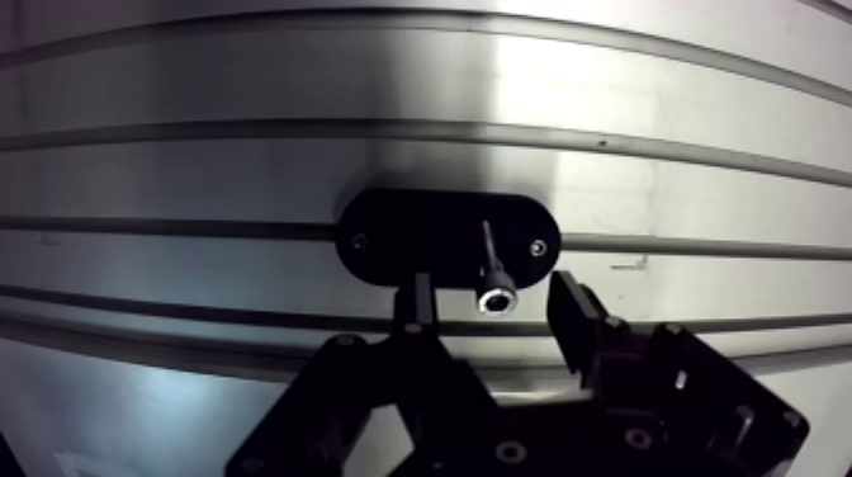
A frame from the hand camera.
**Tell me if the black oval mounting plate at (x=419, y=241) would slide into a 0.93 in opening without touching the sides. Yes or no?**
no

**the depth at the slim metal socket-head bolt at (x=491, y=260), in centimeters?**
I'd say 19.7 cm.

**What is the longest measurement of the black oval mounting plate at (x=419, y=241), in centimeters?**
10.3 cm or so.

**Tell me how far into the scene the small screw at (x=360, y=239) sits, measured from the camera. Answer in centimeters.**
I'd say 21.8 cm.

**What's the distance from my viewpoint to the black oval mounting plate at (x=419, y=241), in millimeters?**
The depth is 218 mm.

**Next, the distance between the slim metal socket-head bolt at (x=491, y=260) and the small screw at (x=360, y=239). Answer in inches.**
roughly 2.3 in

